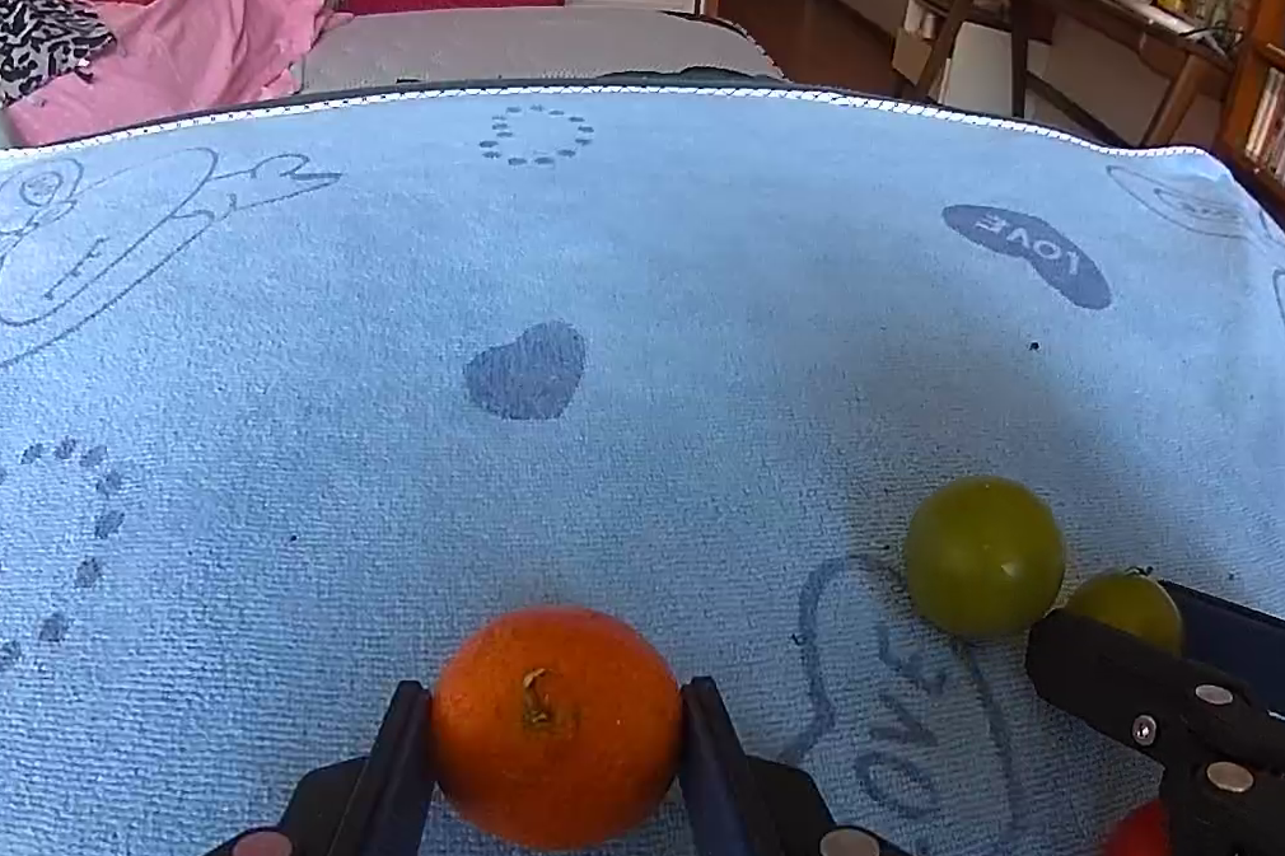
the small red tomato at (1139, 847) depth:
100 mm
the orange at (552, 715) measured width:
36 mm
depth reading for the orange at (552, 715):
106 mm
